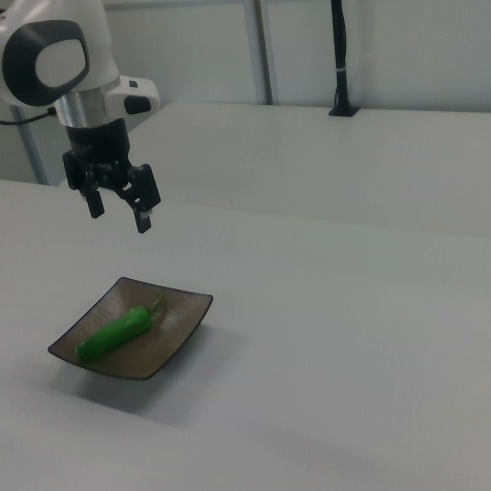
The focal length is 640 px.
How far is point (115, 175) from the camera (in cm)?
85.6
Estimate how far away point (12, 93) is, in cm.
68.1
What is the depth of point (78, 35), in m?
0.711
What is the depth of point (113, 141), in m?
0.824
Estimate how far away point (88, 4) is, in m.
0.729
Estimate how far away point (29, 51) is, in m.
0.665
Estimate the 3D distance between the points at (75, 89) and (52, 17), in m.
0.098
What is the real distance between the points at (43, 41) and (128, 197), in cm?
24.9
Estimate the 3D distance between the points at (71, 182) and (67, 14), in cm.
27.3
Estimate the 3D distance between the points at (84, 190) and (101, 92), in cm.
18.2
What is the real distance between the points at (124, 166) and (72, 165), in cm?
9.3
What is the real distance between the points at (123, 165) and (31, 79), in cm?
19.7
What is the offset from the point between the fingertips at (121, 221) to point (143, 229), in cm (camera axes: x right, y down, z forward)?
3.8, 1.1, -3.2
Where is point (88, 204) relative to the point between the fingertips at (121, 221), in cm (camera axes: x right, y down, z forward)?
-4.7, -2.6, 0.0
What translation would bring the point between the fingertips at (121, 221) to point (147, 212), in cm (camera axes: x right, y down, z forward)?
4.6, -1.2, -4.2
